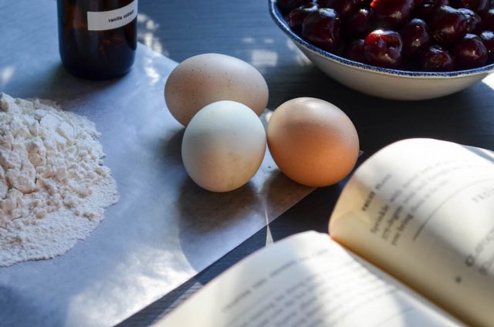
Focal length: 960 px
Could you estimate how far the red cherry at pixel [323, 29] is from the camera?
I'd say 0.553 m.

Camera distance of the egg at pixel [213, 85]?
0.533 m or so.

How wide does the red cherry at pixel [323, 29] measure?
I'd estimate 0.023 m.

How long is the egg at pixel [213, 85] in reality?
Maybe 0.057 m.

